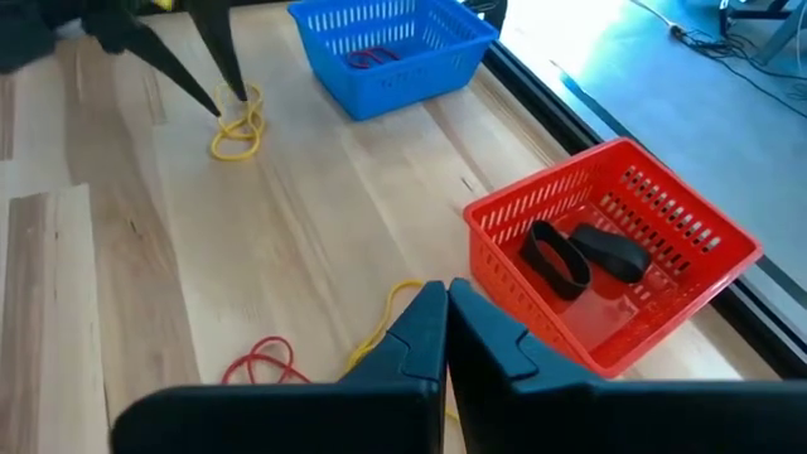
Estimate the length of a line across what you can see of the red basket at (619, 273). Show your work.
Physical size ~ 11.2 cm
Edge pixels: (538, 173), (674, 327)
Apparent size = sqrt((674 - 538)**2 + (327 - 173)**2) = 205 px
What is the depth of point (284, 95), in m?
0.363
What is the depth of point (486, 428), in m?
0.069
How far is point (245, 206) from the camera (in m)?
0.285
